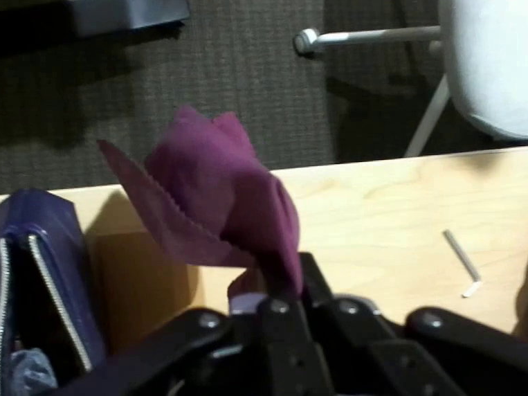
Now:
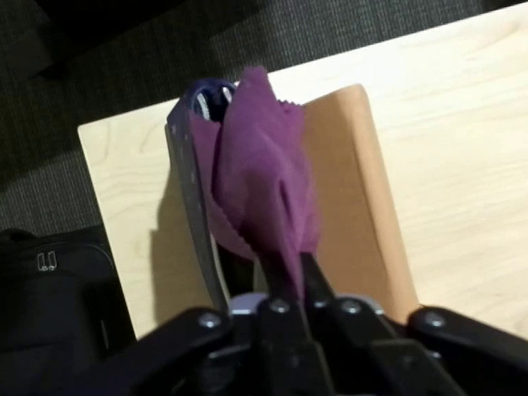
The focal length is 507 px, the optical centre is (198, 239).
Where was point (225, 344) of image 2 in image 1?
on the gripper
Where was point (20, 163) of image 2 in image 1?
out of view
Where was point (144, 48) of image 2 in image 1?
[6, 81]
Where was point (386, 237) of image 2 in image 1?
hidden
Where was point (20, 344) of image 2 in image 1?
out of view
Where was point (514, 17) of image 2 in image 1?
[330, 175]
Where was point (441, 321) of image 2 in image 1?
on the gripper
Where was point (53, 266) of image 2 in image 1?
out of view
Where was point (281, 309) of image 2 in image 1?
on the gripper
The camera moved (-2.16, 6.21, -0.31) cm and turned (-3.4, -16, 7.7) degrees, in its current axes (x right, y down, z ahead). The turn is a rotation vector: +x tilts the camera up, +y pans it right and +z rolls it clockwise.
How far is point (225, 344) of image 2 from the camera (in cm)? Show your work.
Same point in image 1: it moves with the camera, so can't triangulate
Depth ≈ 12.1 cm
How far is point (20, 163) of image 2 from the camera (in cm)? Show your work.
Same point in image 1: out of view, so can't triangulate
Depth ≈ 112.9 cm
